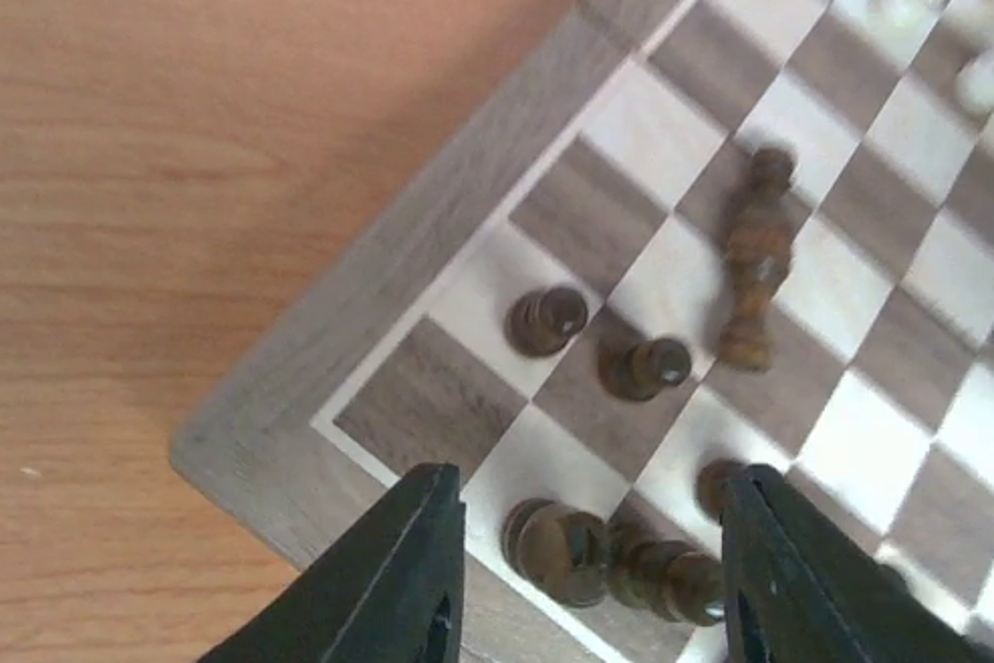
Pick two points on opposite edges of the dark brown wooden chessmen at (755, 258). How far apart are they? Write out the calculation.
Real size: about 1.6 cm
Endpoints: (724, 257), (790, 261)
Size in pixels = sqrt((790 - 724)^2 + (261 - 257)^2) = 66 px
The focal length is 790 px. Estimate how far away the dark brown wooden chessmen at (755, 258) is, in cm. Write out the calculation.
Distance = focal length * real size / size in pixels = 790 * 1.6 / 66 = 19.2 cm
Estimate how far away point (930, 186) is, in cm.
22.7
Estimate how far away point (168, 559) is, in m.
0.171
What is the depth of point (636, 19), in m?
0.212
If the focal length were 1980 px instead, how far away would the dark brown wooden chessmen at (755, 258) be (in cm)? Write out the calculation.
Distance = focal length * real size / size in pixels = 1980 * 1.6 / 66 = 48.0 cm
